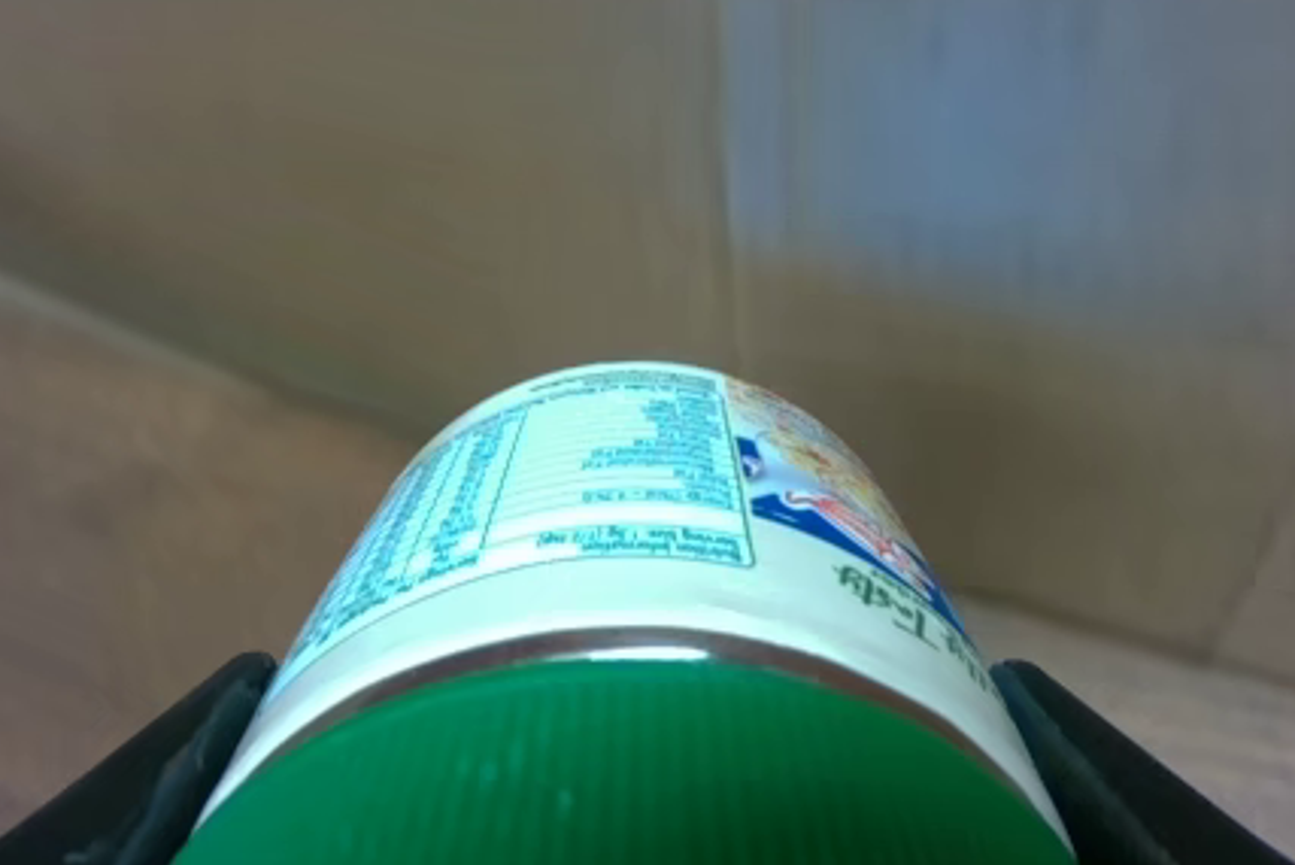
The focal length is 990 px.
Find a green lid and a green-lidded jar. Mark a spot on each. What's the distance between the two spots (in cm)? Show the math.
Green lid: pixel (568, 778), depth: about 6.0 cm
Green-lidded jar: pixel (629, 693), depth: about 6.5 cm
Offset across the image: about 0.5 cm
Depth offset = 6.5 - 6.0 = 0.5 cm
Distance = sqrt(offset across the image^2 + depth offset^2) = sqrt(0.5^2 + 0.5^2) = 0.7 cm
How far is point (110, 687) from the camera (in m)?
0.33
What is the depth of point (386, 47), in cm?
27.6
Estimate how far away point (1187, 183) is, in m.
0.20
